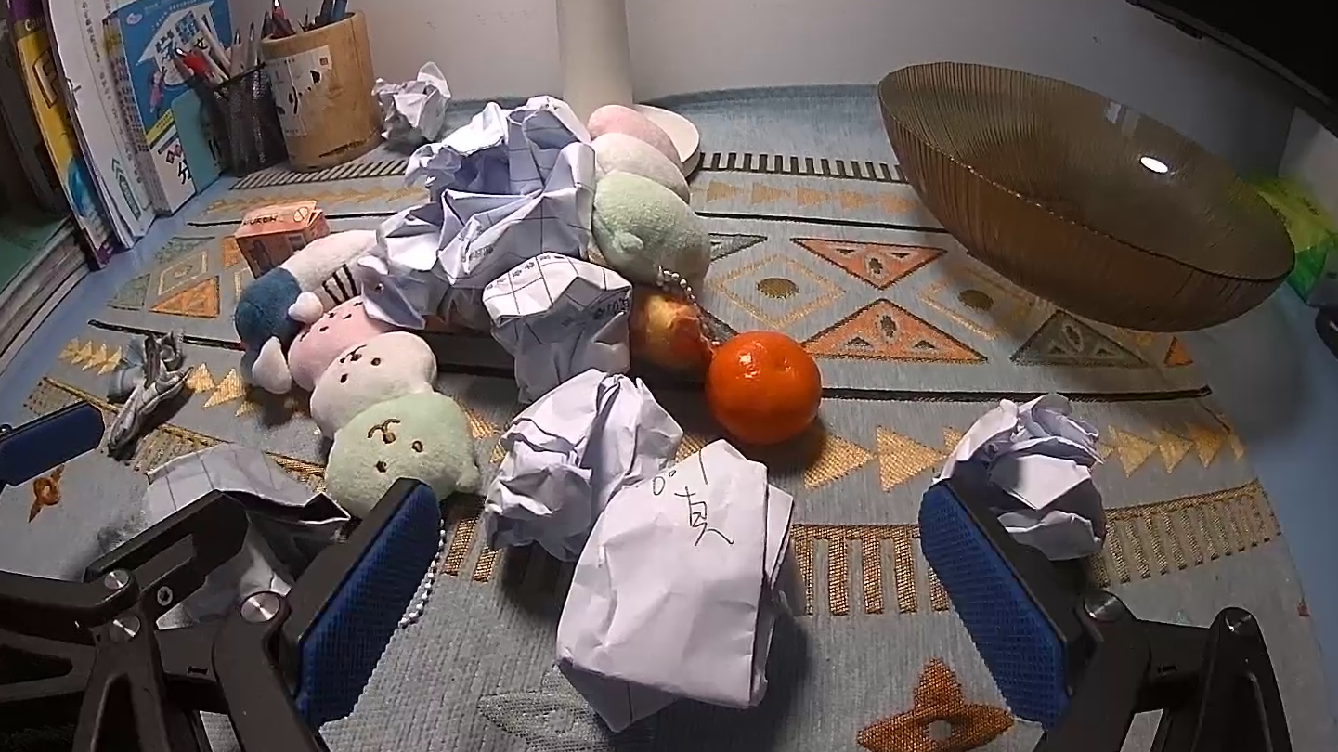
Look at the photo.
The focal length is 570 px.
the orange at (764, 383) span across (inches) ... 1.5
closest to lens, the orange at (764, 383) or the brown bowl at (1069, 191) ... orange
